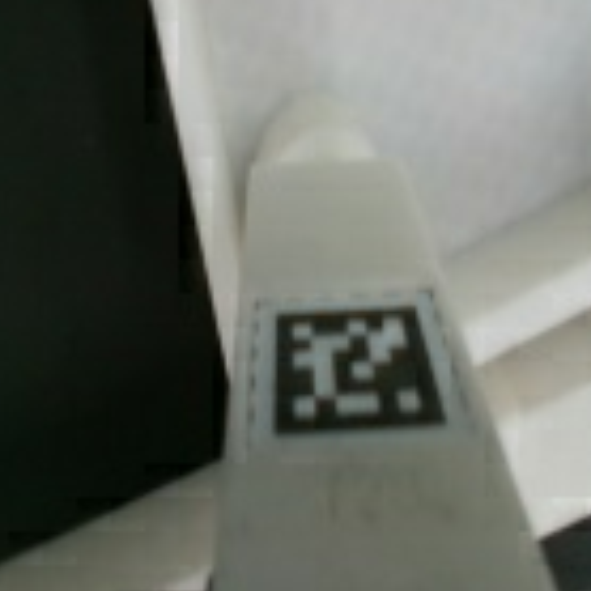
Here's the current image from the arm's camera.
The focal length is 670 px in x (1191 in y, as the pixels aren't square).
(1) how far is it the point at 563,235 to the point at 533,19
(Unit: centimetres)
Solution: 3.2 cm
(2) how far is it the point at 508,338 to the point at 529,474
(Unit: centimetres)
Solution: 2.1 cm
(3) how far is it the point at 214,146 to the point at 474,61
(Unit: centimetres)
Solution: 6.7 cm
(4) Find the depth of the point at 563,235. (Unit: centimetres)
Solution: 16.7 cm
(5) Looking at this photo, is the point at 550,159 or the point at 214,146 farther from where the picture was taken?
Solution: the point at 550,159
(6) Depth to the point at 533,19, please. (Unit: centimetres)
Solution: 16.7 cm
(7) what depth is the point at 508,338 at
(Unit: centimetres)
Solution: 14.9 cm
